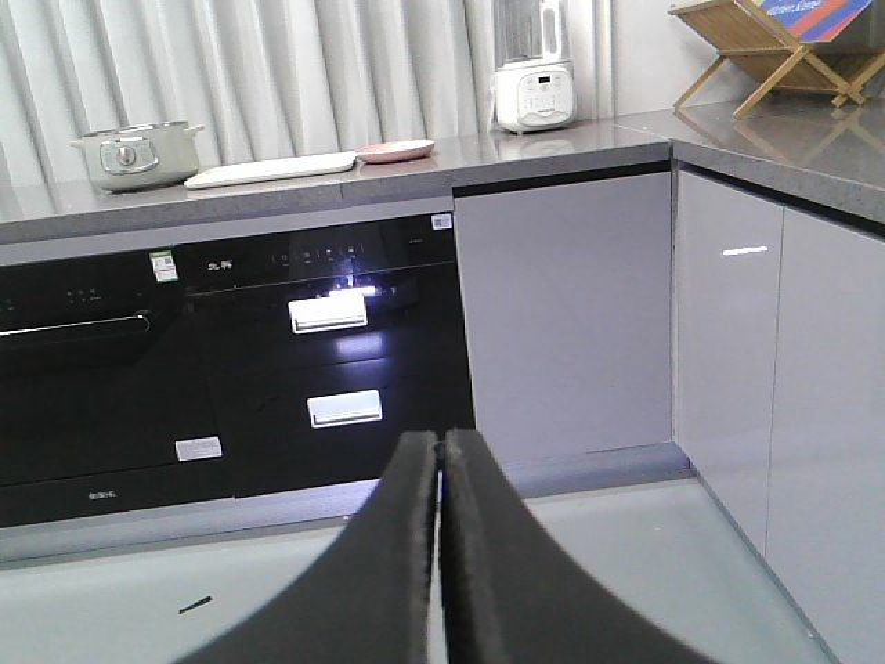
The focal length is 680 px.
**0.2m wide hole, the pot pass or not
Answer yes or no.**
yes

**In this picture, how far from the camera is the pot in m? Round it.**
1.6m

